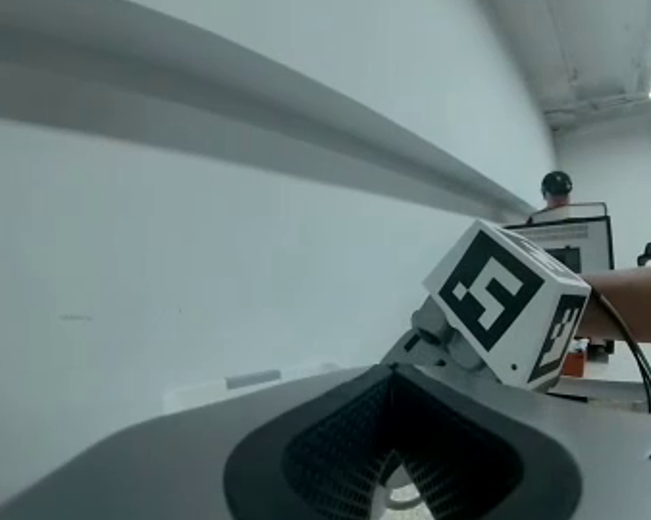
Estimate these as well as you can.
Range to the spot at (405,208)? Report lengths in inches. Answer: I'd say 38.3 in.
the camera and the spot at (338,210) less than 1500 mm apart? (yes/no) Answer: yes
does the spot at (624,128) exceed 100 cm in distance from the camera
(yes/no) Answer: yes
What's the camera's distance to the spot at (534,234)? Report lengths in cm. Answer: Estimated at 84.7 cm.
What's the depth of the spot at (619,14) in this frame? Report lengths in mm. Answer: The camera is 1197 mm from the spot at (619,14).
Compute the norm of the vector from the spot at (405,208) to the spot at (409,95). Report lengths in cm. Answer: About 39.0 cm apart.
